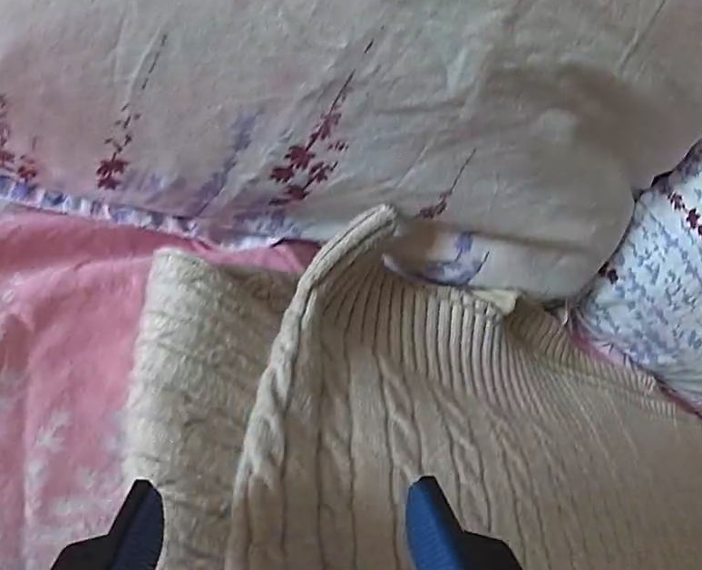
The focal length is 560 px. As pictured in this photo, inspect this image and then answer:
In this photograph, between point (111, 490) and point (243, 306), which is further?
point (243, 306)

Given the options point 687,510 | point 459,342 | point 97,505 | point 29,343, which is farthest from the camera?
point 687,510

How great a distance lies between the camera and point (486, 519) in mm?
189

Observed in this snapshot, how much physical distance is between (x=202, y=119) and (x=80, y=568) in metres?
0.138

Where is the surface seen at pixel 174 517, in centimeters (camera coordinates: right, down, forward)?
(-4.5, 6.0, 13.0)

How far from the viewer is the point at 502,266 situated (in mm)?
262

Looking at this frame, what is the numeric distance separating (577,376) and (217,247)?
0.745 feet

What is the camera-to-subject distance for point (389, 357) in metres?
0.225

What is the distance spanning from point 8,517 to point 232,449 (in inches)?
2.70

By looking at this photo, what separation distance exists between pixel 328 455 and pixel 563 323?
212 millimetres

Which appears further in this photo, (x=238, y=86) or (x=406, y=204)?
(x=406, y=204)

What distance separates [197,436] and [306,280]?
0.074 m

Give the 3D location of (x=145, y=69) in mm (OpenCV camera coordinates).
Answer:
(-59, -66, 151)

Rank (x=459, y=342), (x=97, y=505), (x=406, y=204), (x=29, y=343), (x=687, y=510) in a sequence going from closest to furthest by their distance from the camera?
1. (x=97, y=505)
2. (x=29, y=343)
3. (x=406, y=204)
4. (x=459, y=342)
5. (x=687, y=510)

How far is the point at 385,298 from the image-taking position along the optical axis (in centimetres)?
24.4

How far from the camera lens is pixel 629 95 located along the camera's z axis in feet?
0.691

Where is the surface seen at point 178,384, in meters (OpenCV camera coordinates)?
(-0.051, 0.029, 0.156)

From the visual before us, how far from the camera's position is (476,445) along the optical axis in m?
0.217

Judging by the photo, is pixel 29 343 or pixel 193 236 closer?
pixel 29 343

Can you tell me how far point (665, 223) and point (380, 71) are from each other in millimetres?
228

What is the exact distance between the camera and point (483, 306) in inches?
10.57

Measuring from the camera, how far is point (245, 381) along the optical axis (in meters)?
0.170

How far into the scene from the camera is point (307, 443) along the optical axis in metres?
0.170
